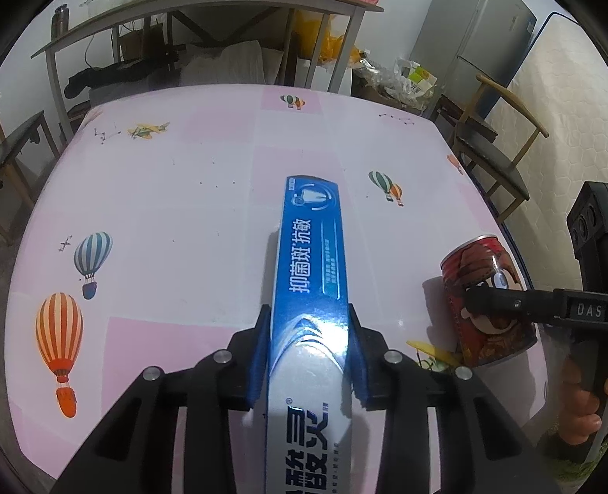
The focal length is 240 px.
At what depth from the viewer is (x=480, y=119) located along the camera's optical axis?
0.979m

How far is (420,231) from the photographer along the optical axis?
221 millimetres

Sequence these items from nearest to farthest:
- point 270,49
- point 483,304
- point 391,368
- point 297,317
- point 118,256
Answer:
point 391,368 → point 297,317 → point 483,304 → point 118,256 → point 270,49

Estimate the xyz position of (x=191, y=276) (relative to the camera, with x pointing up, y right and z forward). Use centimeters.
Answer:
(-2.0, -7.8, 15.1)

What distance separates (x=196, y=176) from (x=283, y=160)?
0.297 feet

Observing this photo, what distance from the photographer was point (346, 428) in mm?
68

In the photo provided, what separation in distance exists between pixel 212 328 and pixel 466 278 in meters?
0.168

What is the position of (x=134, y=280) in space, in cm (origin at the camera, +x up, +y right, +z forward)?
(-2.3, -12.2, 13.9)

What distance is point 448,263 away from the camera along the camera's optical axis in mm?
149

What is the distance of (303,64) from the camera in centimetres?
117.6

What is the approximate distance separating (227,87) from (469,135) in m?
0.935

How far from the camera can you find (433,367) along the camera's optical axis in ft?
0.475

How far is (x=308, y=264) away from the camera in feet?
0.343

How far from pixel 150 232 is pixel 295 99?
1.034 ft

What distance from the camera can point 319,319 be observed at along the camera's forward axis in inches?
3.55

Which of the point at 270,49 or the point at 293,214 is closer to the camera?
the point at 293,214

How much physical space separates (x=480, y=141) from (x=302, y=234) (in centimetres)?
108.7

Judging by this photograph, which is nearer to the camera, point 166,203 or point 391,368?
point 391,368

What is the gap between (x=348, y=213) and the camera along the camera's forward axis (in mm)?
212

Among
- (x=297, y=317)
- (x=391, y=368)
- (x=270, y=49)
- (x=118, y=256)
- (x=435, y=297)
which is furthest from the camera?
(x=270, y=49)

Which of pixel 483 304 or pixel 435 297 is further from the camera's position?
pixel 435 297

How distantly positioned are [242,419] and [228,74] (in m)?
1.274

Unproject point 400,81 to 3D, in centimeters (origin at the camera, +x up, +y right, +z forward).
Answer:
(103.7, 59.8, 113.6)
